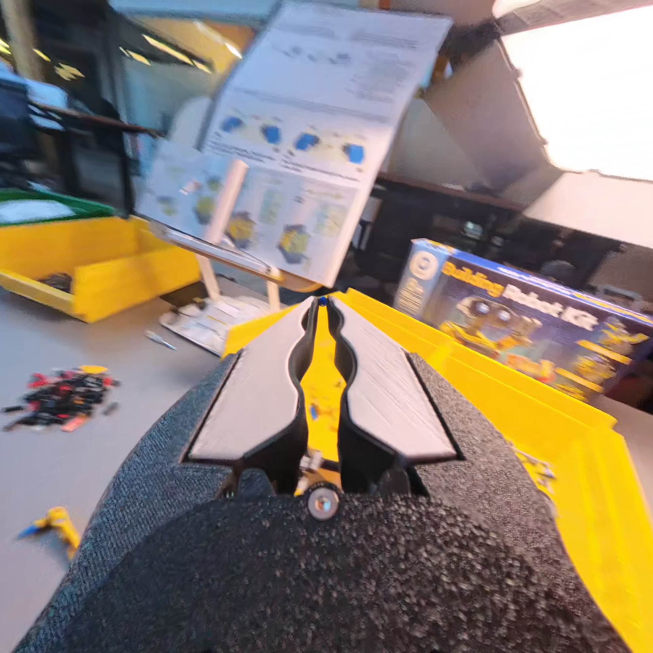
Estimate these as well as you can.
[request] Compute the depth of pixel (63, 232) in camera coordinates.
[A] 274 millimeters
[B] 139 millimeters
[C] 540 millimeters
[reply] [C] 540 millimeters
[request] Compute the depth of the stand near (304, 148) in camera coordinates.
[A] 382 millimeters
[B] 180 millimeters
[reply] [A] 382 millimeters
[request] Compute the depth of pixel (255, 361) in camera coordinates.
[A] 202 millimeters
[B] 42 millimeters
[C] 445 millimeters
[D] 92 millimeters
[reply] [D] 92 millimeters
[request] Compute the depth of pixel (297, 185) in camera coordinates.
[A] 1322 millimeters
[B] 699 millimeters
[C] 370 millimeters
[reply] [C] 370 millimeters
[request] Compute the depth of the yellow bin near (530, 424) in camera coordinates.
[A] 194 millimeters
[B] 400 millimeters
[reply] [B] 400 millimeters
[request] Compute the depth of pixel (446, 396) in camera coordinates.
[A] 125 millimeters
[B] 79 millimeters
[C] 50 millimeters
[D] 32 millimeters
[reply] [B] 79 millimeters
